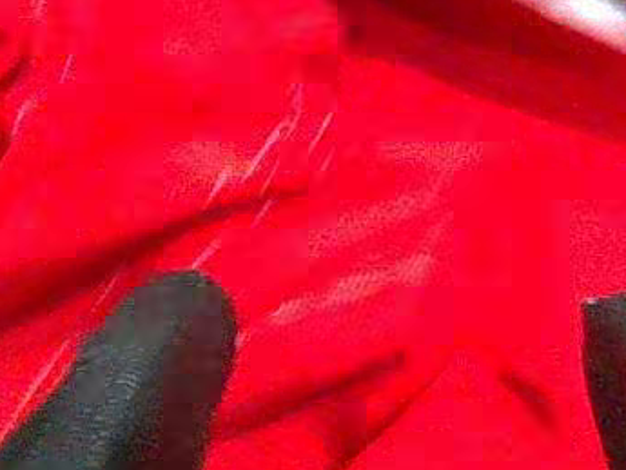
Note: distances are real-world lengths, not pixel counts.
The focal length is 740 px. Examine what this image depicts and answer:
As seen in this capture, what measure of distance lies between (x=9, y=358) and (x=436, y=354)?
0.247 ft

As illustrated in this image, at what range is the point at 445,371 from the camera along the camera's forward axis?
0.128 m

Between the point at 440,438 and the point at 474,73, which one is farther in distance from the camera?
the point at 474,73

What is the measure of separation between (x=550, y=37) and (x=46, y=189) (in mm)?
106

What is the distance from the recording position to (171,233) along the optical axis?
135 mm

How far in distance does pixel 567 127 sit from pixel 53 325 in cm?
11.2

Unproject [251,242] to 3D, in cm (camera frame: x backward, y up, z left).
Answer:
(-13.5, -0.2, 1.1)

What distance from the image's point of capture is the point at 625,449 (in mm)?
85

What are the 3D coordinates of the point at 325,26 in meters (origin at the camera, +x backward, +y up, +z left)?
(-0.169, 0.047, -0.003)

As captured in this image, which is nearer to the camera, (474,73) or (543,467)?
(543,467)

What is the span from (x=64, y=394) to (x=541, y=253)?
0.100m

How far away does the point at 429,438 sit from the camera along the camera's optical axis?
119mm

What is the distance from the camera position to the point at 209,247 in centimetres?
13.6

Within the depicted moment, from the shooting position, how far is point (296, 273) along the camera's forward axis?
13.0 cm

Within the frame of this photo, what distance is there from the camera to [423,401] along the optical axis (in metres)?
0.125

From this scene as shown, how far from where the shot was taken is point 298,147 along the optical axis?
0.147 meters

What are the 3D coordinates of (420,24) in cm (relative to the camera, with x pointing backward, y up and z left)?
(-16.8, 4.8, -2.4)

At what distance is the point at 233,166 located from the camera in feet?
0.455

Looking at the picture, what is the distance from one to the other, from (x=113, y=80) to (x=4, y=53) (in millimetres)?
22

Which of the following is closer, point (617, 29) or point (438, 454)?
point (438, 454)

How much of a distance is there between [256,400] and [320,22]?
0.296 feet
